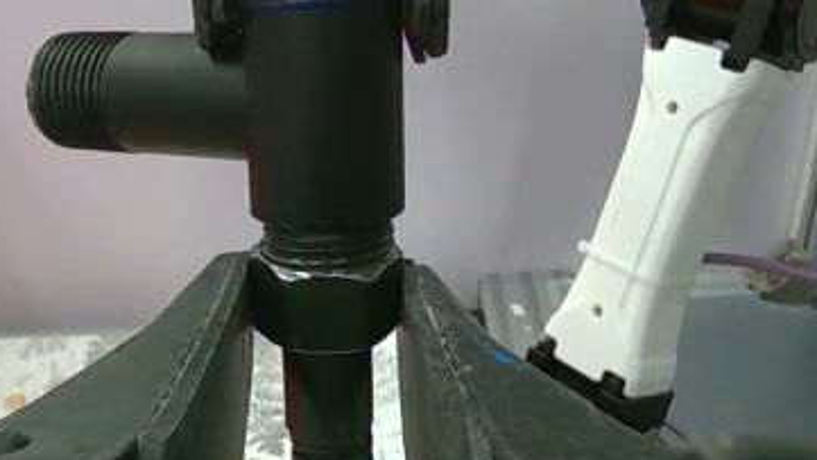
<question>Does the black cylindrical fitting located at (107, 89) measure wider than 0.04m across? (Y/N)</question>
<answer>N</answer>
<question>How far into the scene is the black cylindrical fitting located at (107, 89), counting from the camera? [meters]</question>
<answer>0.141</answer>
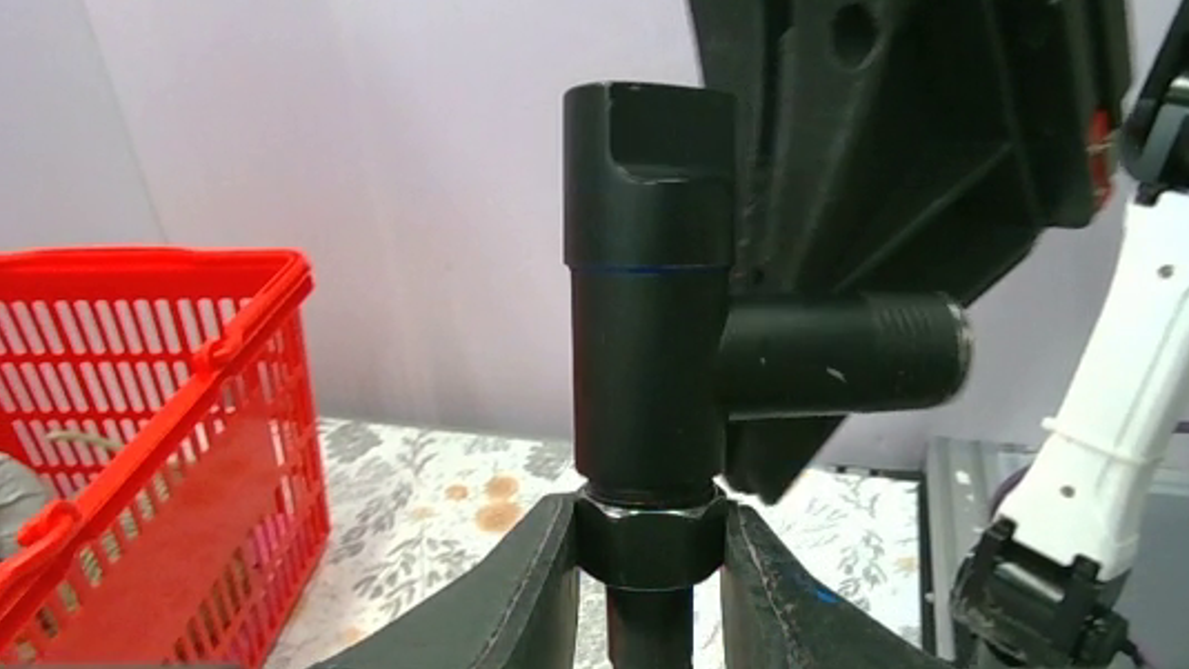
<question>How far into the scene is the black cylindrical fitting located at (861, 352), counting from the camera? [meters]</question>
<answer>0.138</answer>
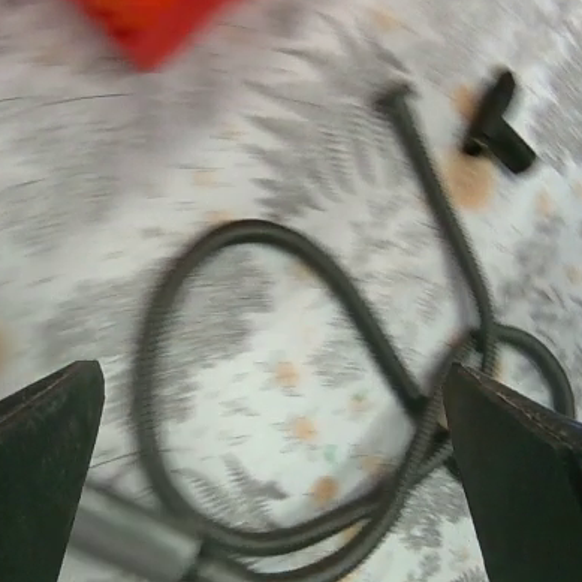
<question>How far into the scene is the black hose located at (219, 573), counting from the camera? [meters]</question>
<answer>0.313</answer>
